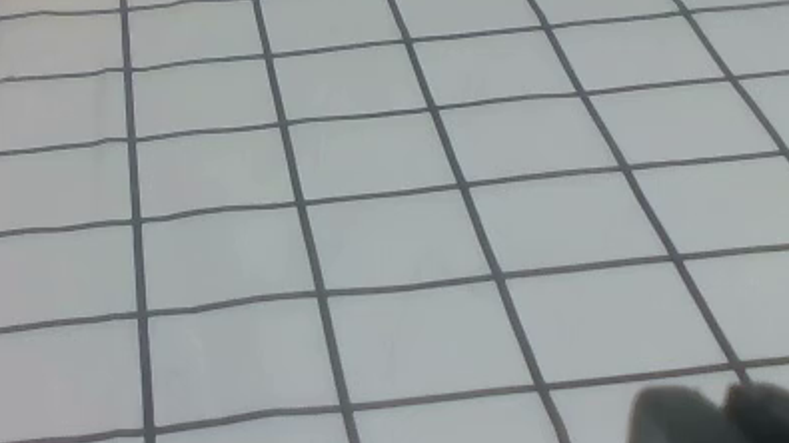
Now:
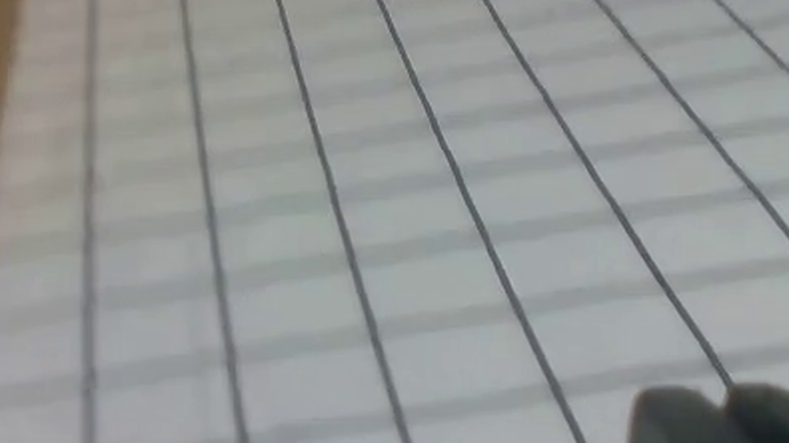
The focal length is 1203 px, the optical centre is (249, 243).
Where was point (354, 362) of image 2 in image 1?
[266, 171]
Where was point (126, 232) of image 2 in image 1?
[34, 24]
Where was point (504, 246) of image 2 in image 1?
[430, 64]
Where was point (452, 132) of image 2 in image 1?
out of view
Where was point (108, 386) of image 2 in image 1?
[6, 181]
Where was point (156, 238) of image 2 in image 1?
[66, 32]
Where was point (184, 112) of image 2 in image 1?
out of view
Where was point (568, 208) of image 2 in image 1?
[498, 29]
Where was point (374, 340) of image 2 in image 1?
[288, 151]
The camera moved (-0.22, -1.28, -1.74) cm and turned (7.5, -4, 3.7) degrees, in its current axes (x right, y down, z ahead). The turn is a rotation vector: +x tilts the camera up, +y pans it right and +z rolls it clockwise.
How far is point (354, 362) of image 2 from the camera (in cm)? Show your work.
In image 1: (266, 171)
Lens distortion: small
Corrected for the turn = (266, 171) rotated by (-7.5, 4, -3.7) degrees = (351, 325)
Parallax in y = 325 - 362 = -37 px
Pixels from centre = 325 - 243 = 82 px
Depth = (focal length * move down - pixels from centre * move ahead) / parallax = (1203 * (-1.28) - 82 * (-1.74)) / (-37) = (-1539.84 - (-142.68)) / (-37) = -1397.16 / (-37) = 37.8 cm
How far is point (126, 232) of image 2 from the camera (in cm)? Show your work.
In image 1: (34, 24)
Lens distortion: small
Corrected for the turn = (34, 24) rotated by (-7.5, 4, -3.7) degrees = (114, 196)
Parallax in y = 196 - 232 = -36 px
Pixels from centre = 196 - 243 = -47 px
Depth = (focal length * move down - pixels from centre * move ahead) / parallax = (1203 * (-1.28) - (-47) * (-1.74)) / (-36) = (-1539.84 - 81.78) / (-36) = -1621.62 / (-36) = 45.0 cm
